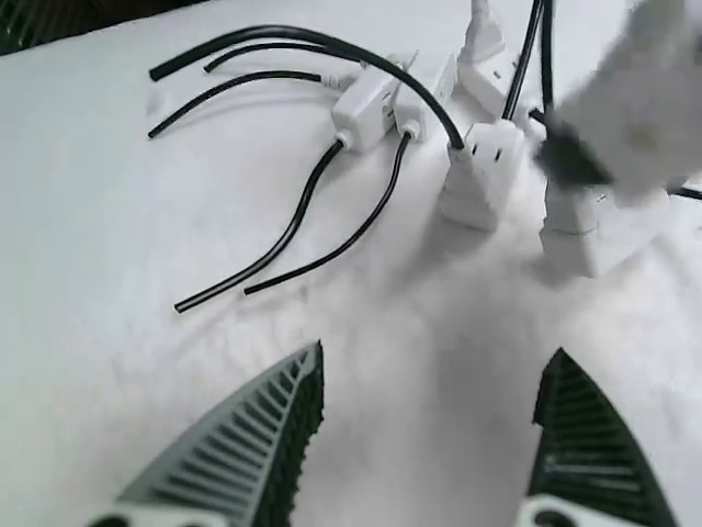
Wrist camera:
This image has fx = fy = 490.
For the white block at pixel (x=598, y=231) and point (x=656, y=247), whose distance to the camera is larger? Use a full sentence.
Answer: Of the pair the white block at pixel (x=598, y=231) and point (x=656, y=247), the one farther out is point (x=656, y=247).
For this photo, is point (x=397, y=92) or point (x=290, y=372) closer to the camera? Use a full sentence.
Answer: Point (x=397, y=92) and point (x=290, y=372) differ in depth, and the closer of them is point (x=290, y=372).
Point (x=160, y=145) is how far from the camera? Use a full sentence.
Answer: From where the picture was taken, point (x=160, y=145) is about 0.326 m away.
For this photo, is point (x=509, y=257) or point (x=167, y=133) closer to the camera? Use a full sentence.
Answer: Between point (x=509, y=257) and point (x=167, y=133), the one that comes first in depth is point (x=509, y=257).
the depth at point (x=471, y=245)? Use a full sentence.
Answer: The range from the camera to point (x=471, y=245) is 0.240 m.
How far is the white block at pixel (x=598, y=231) located from point (x=471, y=245)? Use a full sentence.
Answer: Taking depth into account, the white block at pixel (x=598, y=231) and point (x=471, y=245) are 0.066 m apart.
Give an estimate of the distance between point (x=167, y=133) and point (x=290, y=372). Use a full sentence.
Answer: The real-world distance between point (x=167, y=133) and point (x=290, y=372) is approximately 0.267 m.
